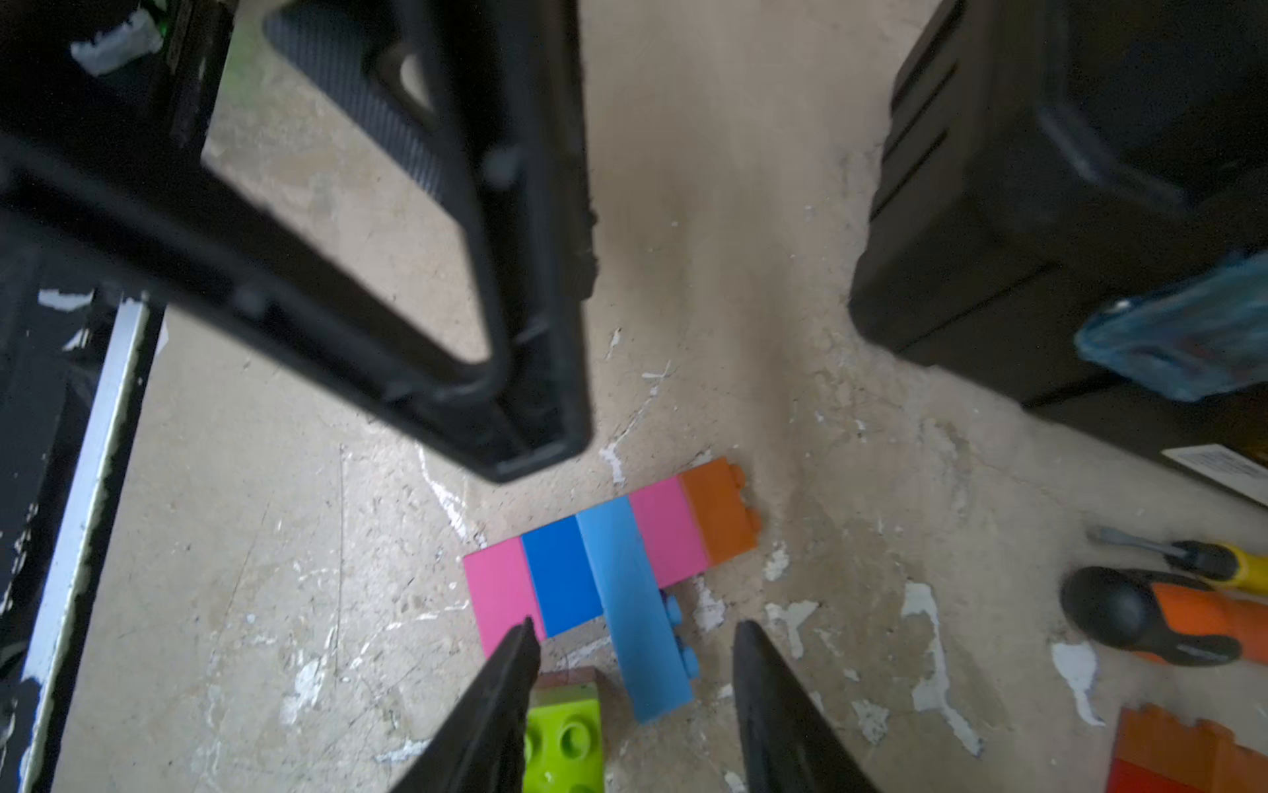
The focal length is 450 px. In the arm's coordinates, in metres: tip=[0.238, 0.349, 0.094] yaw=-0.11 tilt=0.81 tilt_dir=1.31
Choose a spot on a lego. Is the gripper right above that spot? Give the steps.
Lego: pixel (565, 590)
Spot straight below the gripper: (609, 619)
Offset right in the image ~ -0.014 m
Offset up in the image ~ 0.009 m
Image right, in the arm's axes = (cos(yaw), sin(yaw)) = (cos(-0.11), sin(-0.11)) = (0.994, -0.110)
Image up, in the arm's axes = (-sin(yaw), cos(yaw)) = (0.110, 0.994)
Move = offset right * image right + offset up * image up = -0.014 * (0.994, -0.110) + 0.009 * (0.110, 0.994) = (-0.013, 0.010) m
New position = tip + move = (0.238, 0.349) + (-0.013, 0.010) = (0.225, 0.359) m
Length of the move = sqrt((-0.013)**2 + 0.010**2) = 0.016 m
Lined up (within 0.02 m)? 0.016 < 0.02, so yes
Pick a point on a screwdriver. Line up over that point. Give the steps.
Screwdriver: pixel (1160, 615)
Spot straight below the gripper: (609, 619)
Offset right in the image ~ 0.207 m
Offset up in the image ~ 0.000 m
Image right, in the arm's axes = (cos(yaw), sin(yaw)) = (cos(-0.11), sin(-0.11)) = (0.994, -0.110)
Image up, in the arm's axes = (-sin(yaw), cos(yaw)) = (0.110, 0.994)
Move = offset right * image right + offset up * image up = 0.207 * (0.994, -0.110) + 0.000 * (0.110, 0.994) = (0.206, -0.023) m
New position = tip + move = (0.238, 0.349) + (0.206, -0.023) = (0.444, 0.326) m
Length of the move = sqrt(0.206**2 + (-0.023)**2) = 0.207 m
Lined up before moving (within 0.02 m)? 0.207 >= 0.02, so no
